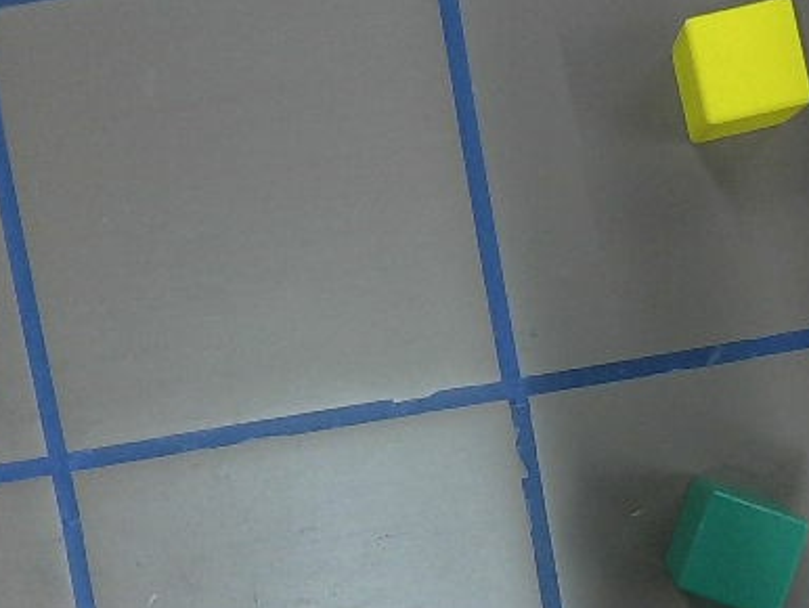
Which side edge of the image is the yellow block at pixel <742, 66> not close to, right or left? left
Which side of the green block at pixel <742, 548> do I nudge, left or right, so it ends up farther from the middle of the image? left
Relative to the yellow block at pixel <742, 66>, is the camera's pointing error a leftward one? yes
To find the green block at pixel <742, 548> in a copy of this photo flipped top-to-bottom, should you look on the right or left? right
